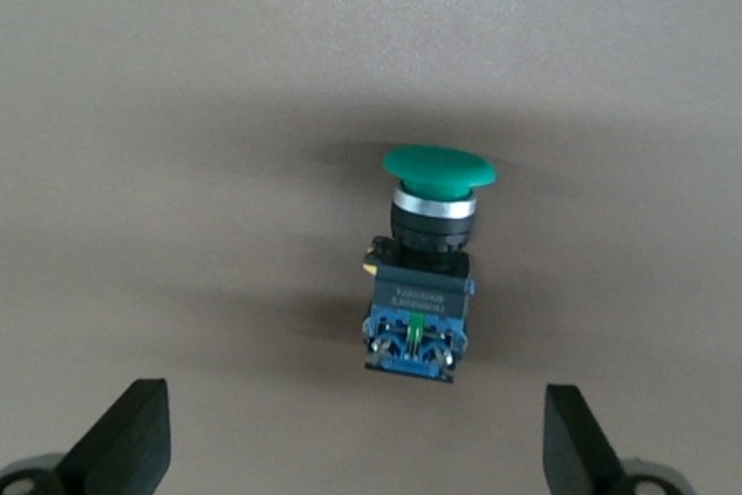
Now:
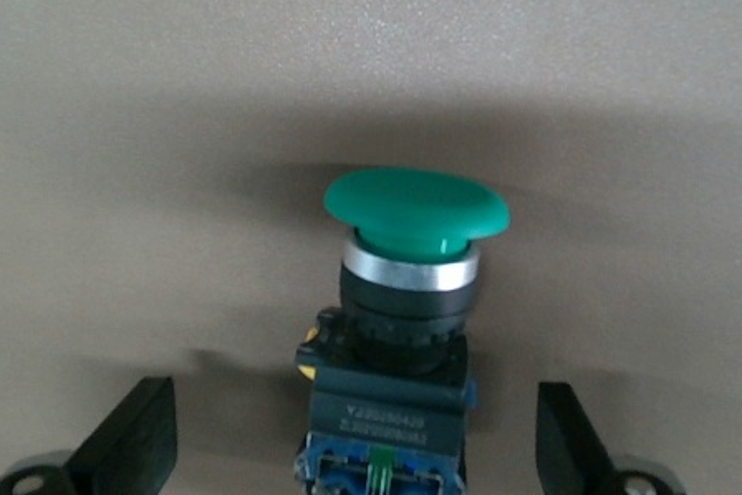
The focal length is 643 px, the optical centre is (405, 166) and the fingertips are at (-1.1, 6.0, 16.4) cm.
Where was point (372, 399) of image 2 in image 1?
[412, 285]
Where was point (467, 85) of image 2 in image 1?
[472, 93]
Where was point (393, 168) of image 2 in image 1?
[421, 144]
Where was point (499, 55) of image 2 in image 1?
[491, 74]
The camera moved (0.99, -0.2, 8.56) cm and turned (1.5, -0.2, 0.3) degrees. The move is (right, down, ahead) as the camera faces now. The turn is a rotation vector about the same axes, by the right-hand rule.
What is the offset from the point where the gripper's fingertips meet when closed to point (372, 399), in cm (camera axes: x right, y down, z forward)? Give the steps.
Same point in image 1: (412, 285)
Lens distortion: small
With the camera's turn undone = (412, 285) rotated by (-1.5, 0.2, -0.3) degrees = (415, 302)
Shift in y = 302 - 399 = -97 px
Pixels from centre = 302 - 166 = 136 px
Depth = (focal length * move down - pixels from centre * move ahead) / shift = (643 * (-0.2) - 136 * 8.56) / (-97) = (-128.6 - 1164.16) / (-97) = -1292.76 / (-97) = 13.3 cm
Right of the camera = (x - centre x) * depth / focal length = (372 - 405) * 13.3 / 643 = -0.7 cm
Down from the camera = (y - centre y) * depth / focal length = (399 - 166) * 13.3 / 643 = 4.8 cm
Offset = (right, down, depth) - fingertips = (-0.7, 4.8, 13.3) - (-1.1, 6.0, 16.4) = (0.4, -1.2, -3.1) cm
Is that point where the fingertips would close? maybe
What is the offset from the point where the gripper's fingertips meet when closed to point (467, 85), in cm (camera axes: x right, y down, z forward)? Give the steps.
Same point in image 1: (472, 93)
Lens distortion: small
With the camera's turn undone = (472, 93) rotated by (-1.5, 0.2, -0.3) degrees = (474, 110)
Shift in y = 110 - 85 = 25 px
Pixels from centre = 110 - 166 = -56 px
Depth = (focal length * move down - pixels from centre * move ahead) / shift = (643 * (-0.2) - (-56) * 8.56) / 25 = (-128.6 - (-479.36)) / 25 = 350.76 / 25 = 14.0 cm
Right of the camera = (x - centre x) * depth / focal length = (467 - 405) * 14.0 / 643 = 1.3 cm
Down from the camera = (y - centre y) * depth / focal length = (85 - 166) * 14.0 / 643 = -1.8 cm
Offset = (right, down, depth) - fingertips = (1.3, -1.8, 14.0) - (-1.1, 6.0, 16.4) = (2.4, -7.8, -2.4) cm
Is that point where the fingertips would close? no
